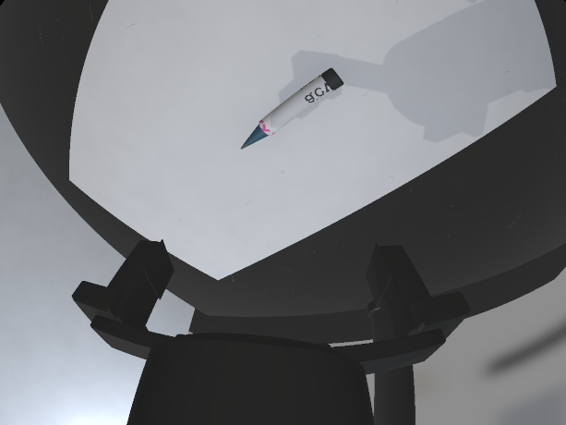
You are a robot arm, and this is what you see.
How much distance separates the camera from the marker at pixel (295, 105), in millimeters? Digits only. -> 140
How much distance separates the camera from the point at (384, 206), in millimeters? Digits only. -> 216
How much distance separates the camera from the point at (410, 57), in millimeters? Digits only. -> 112
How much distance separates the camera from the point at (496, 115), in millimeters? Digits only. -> 118
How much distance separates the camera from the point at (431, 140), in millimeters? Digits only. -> 154
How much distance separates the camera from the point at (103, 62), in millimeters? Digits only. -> 121
